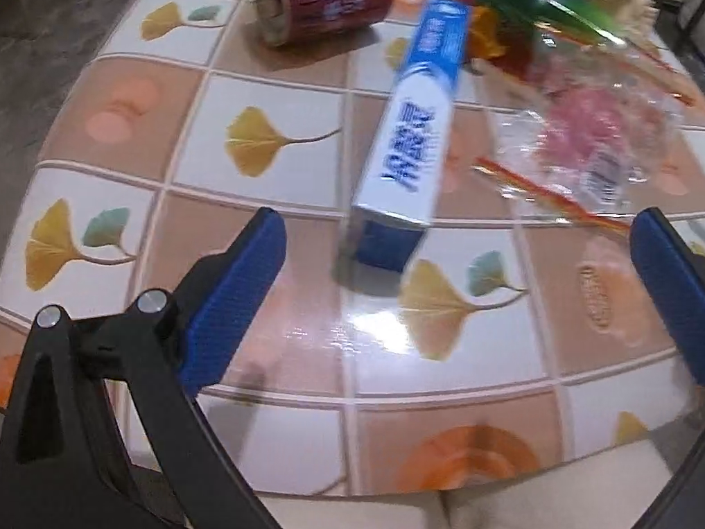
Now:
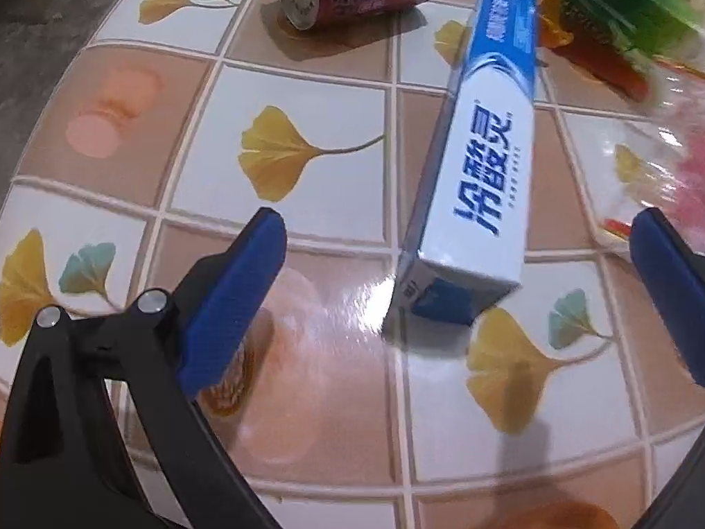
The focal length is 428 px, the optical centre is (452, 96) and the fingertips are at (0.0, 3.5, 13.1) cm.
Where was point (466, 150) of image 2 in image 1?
[394, 133]
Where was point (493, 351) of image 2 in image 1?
[422, 294]
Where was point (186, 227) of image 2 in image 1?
[186, 195]
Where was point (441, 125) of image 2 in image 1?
[381, 119]
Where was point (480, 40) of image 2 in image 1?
[415, 52]
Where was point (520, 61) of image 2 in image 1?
[446, 68]
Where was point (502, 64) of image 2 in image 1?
[430, 70]
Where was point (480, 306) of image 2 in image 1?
[407, 253]
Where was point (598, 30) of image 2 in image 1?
[529, 43]
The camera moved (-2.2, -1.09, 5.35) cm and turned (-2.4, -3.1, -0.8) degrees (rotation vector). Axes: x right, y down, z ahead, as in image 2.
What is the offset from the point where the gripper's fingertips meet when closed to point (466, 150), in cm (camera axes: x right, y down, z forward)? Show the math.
Match in image 1: (394, 133)
Lens distortion: small
Without the rotation = (394, 133) rotated by (2.4, 3.1, 0.8) degrees = (417, 114)
Shift in x = 417 - 466 = -49 px
Pixels from centre = 417 - 452 = -35 px
Depth = (focal length · move right - pixels from centre · move ahead) / shift = (428 · (-2.2) - (-35) · 5.35) / (-49) = (-941.6 - (-187.25)) / (-49) = -754.35 / (-49) = 15.4 cm
Right of the camera = (x - centre x) · depth / focal length = (466 - 452) · 15.4 / 428 = 0.5 cm
Down from the camera = (y - centre y) · depth / focal length = (150 - 96) · 15.4 / 428 = 1.9 cm
Offset = (right, down, depth) - fingertips = (0.5, 1.9, 15.4) - (0.0, 3.5, 13.1) = (0.5, -1.6, 2.3) cm
Between the fingers? no
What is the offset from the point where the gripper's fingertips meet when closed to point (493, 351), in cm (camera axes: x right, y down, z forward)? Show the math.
Match in image 1: (422, 294)
Lens distortion: too large to triangulate
Depth by eye ≈ 14.5 cm
Right of the camera ≈ 1.6 cm
Down from the camera ≈ 9.9 cm
Offset = (right, down, depth) - fingertips = (1.6, 9.9, 14.5) - (0.0, 3.5, 13.1) = (1.6, 6.4, 1.4) cm
Between the fingers? no
